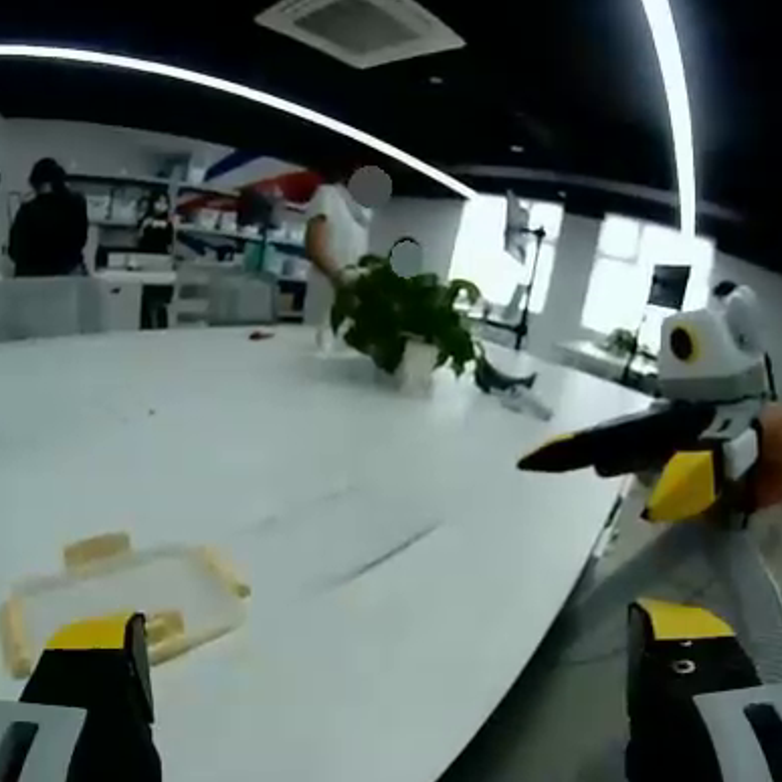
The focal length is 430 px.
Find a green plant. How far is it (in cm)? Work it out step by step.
Pixel: (393, 308)
Opposite edges: (336, 301), (472, 339)
Apparent size = √((472 − 336)² + (339 − 301)²) = 141 px
Real size ≈ 31.7 cm
Depth = focal length × real size / apparent size = 430 × 31.7 / 141 = 96.7 cm
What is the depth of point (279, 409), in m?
0.71
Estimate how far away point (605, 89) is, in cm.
235.7
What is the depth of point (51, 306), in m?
0.84
